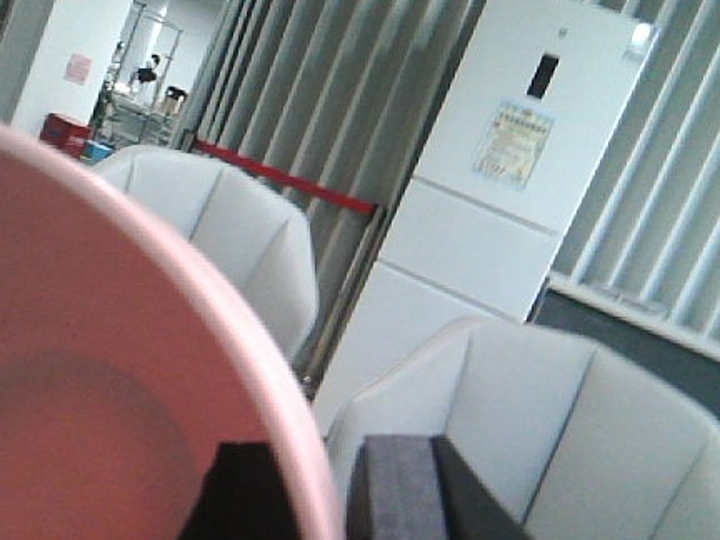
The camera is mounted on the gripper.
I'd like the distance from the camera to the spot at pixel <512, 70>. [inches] Roughly 111.7 inches from the viewpoint.
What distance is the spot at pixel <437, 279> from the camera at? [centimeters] 292.2 centimeters, roughly.
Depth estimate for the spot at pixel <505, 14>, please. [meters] 2.838 meters, roughly.
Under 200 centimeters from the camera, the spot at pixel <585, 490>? Yep
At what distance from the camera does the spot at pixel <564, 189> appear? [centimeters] Somewhere near 281.0 centimeters.
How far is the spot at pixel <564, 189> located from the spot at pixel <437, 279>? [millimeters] Best guess: 523 millimeters.
